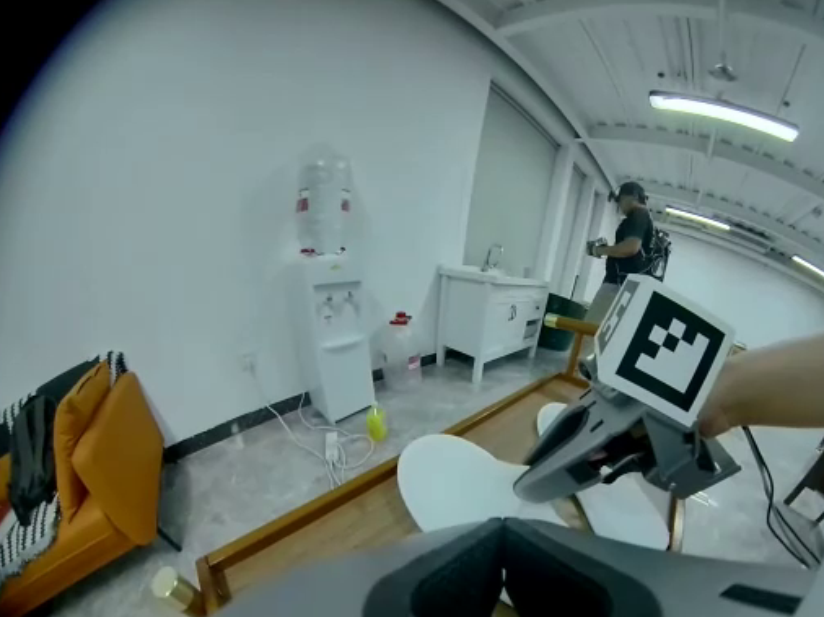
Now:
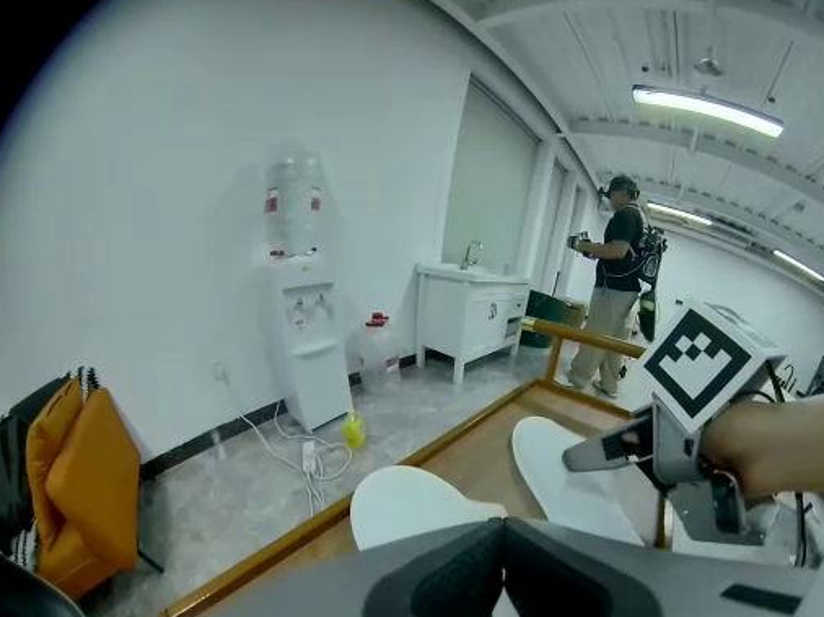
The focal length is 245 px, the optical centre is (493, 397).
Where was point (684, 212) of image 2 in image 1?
[703, 217]
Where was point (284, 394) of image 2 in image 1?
[309, 387]
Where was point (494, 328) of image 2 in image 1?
[513, 329]
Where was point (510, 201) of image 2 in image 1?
[530, 205]
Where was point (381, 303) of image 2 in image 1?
[405, 302]
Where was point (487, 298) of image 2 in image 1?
[507, 300]
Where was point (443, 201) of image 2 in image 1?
[466, 204]
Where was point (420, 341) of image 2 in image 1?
[441, 340]
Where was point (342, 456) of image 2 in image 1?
[364, 447]
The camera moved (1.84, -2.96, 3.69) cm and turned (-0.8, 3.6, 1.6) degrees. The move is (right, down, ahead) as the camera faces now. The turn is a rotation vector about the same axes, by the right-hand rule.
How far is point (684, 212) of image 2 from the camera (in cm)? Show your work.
In image 1: (703, 217)
Lens distortion: too large to triangulate
Estimated depth ≈ 293.8 cm
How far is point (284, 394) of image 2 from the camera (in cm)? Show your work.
In image 1: (309, 387)
Lens distortion: too large to triangulate
Estimated depth ≈ 112.1 cm
